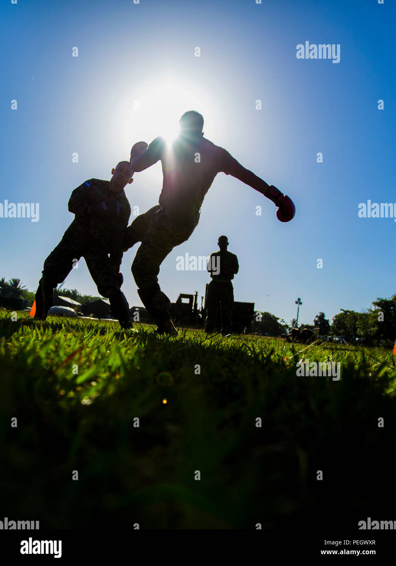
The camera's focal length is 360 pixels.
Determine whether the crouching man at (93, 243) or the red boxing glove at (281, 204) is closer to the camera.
red boxing glove
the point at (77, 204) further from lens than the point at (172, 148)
Yes.
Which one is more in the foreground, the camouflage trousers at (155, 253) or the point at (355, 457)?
point at (355, 457)
